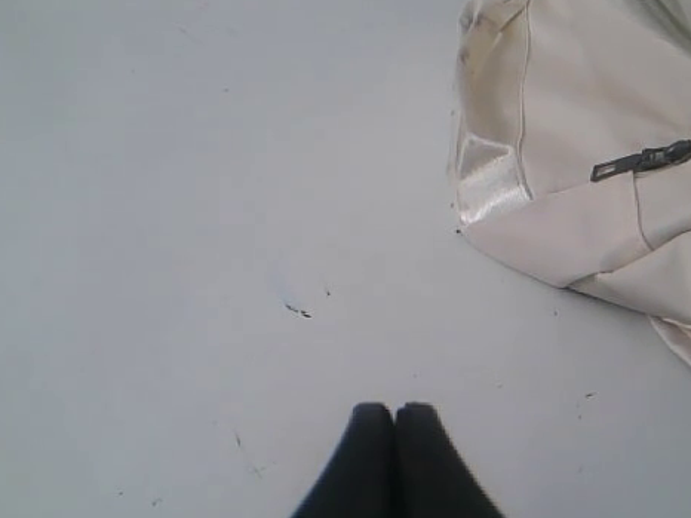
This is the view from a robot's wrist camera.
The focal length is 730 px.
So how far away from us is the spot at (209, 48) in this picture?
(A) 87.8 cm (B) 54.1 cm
(B) 54.1 cm
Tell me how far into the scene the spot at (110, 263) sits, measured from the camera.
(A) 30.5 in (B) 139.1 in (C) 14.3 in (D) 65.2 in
(C) 14.3 in
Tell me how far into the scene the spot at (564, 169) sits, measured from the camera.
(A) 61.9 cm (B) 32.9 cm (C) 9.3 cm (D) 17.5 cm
(B) 32.9 cm
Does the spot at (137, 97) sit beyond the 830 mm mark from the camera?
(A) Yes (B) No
(B) No
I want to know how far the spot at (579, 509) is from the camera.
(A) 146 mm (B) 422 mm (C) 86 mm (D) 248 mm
(D) 248 mm
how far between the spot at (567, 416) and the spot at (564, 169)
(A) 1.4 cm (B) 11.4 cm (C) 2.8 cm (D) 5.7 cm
(B) 11.4 cm
